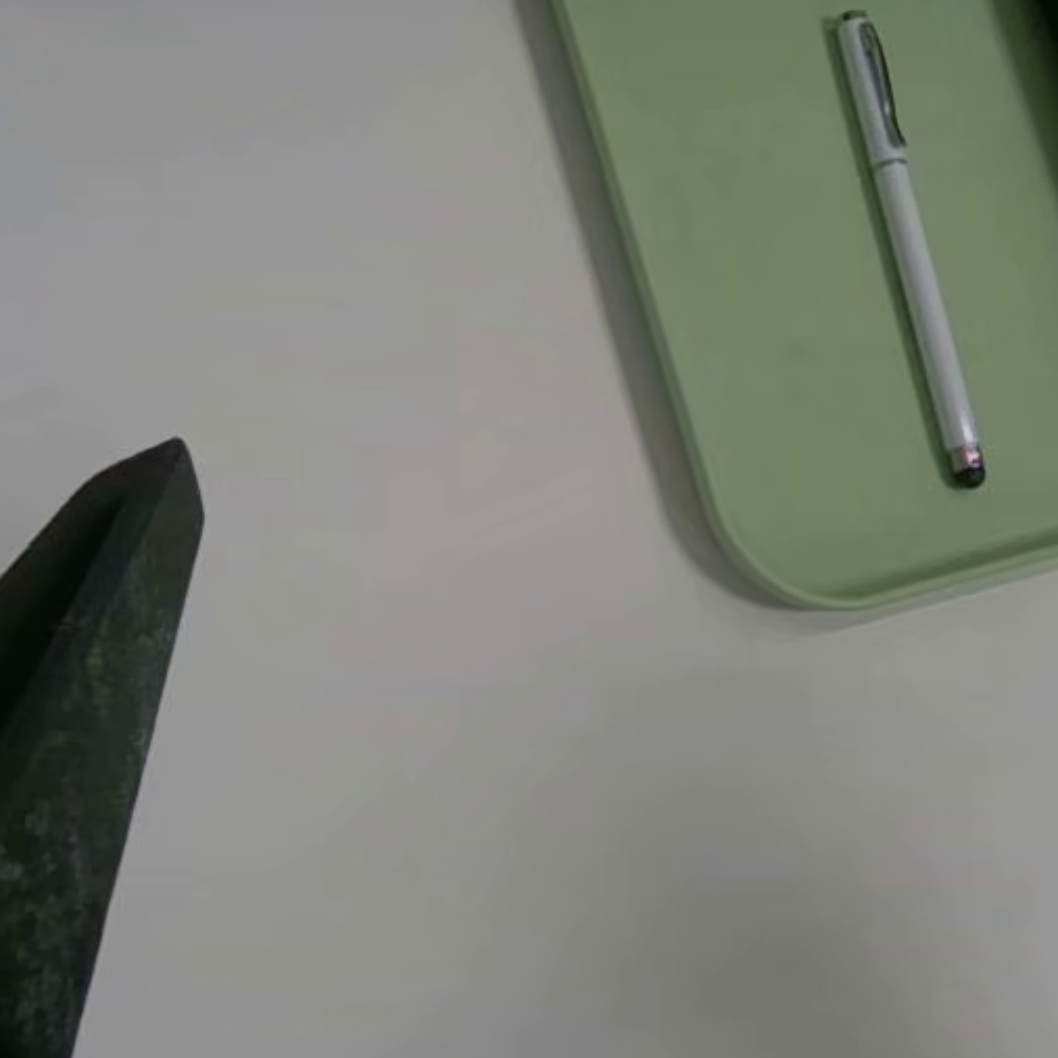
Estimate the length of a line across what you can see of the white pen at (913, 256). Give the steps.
Physical size: about 13.8 cm
Opposite edges: (851, 13), (972, 486)
Size in pixels = sqrt((972 - 851)^2 + (486 - 13)^2) = 488 px
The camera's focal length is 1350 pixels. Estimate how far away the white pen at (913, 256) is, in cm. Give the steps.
Depth = focal length * physical size / size in pixels = 1350 * 13.8 / 488 = 38.2 cm
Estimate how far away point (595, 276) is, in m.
0.346
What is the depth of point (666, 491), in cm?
33.8
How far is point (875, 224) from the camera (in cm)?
37.0
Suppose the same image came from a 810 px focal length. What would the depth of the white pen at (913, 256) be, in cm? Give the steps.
Depth = focal length * physical size / size in pixels = 810 * 13.8 / 488 = 22.9 cm
